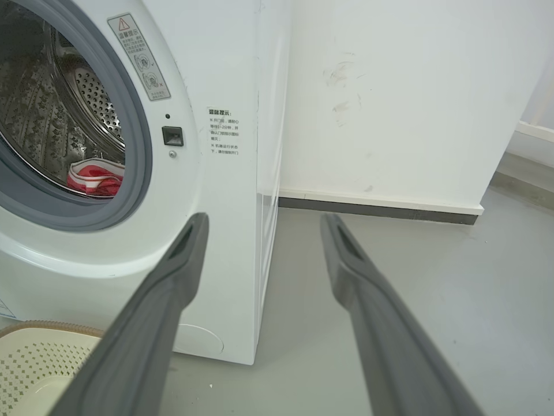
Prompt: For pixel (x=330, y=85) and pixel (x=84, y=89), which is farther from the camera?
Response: pixel (x=330, y=85)

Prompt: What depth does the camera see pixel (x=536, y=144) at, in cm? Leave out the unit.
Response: 132.2

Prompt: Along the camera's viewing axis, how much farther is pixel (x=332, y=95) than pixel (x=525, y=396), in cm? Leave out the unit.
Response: 26.7

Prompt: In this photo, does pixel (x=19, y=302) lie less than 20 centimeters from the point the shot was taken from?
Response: no

